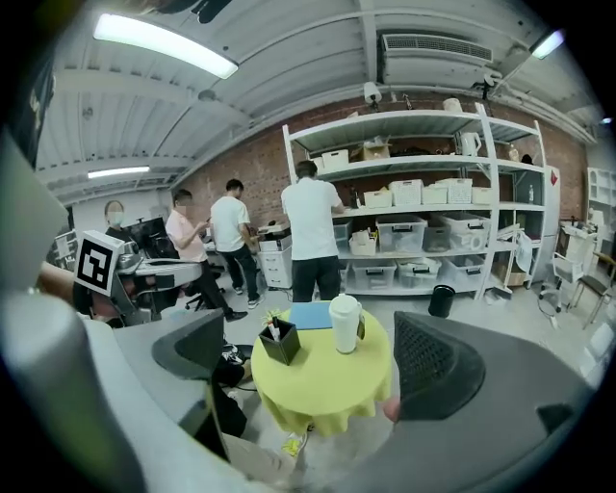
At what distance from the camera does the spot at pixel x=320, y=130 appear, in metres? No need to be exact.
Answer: roughly 1.16 meters
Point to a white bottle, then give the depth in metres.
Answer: x=344, y=325, 0.37 meters
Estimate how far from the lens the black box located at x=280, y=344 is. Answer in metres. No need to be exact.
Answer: roughly 0.37 meters
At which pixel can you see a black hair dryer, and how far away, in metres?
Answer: not in view
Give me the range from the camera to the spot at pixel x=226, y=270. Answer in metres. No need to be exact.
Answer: roughly 2.97 meters
